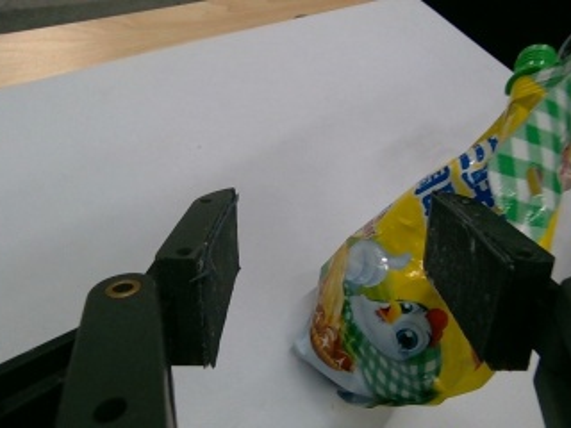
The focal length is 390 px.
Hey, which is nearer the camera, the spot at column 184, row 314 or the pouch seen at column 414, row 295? The spot at column 184, row 314
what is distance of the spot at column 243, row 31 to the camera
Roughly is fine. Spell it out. Four hundred twenty-four millimetres
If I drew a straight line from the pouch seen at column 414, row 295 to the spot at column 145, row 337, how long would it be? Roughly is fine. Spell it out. One hundred forty-six millimetres
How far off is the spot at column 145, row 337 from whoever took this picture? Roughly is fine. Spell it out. Fifty-nine millimetres
